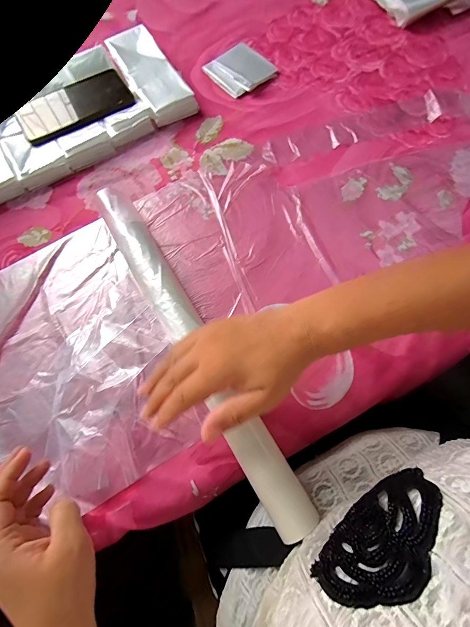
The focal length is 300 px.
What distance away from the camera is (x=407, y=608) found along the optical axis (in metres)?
0.16

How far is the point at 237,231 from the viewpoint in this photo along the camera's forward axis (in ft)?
1.28

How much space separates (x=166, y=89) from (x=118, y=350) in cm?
36.8

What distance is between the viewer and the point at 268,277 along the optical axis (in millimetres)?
370

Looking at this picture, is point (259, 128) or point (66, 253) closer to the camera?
point (66, 253)

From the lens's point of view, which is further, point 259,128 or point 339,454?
point 259,128

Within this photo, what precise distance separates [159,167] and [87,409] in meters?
0.32

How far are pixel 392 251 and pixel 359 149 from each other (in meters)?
0.16

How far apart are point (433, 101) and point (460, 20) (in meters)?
0.18

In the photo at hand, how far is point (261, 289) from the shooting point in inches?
14.38

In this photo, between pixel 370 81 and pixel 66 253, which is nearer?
pixel 66 253

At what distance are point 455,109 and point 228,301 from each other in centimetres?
42.5

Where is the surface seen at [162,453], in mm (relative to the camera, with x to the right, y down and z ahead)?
(-75, 146, 316)

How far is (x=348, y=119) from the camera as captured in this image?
1.424 ft

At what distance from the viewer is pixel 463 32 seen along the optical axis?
473 mm

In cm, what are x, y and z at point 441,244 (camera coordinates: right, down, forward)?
(24.9, -8.3, 36.9)

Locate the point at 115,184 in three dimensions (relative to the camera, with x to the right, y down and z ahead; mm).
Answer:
(-161, -175, 412)

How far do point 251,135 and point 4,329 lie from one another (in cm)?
40.7

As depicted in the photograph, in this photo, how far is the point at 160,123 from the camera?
0.44 metres

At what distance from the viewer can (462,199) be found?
0.39 m

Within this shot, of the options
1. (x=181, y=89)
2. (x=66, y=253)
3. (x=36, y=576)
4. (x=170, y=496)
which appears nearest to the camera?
(x=36, y=576)

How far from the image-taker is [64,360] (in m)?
0.35

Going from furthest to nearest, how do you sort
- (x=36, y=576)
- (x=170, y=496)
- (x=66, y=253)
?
(x=66, y=253) → (x=170, y=496) → (x=36, y=576)
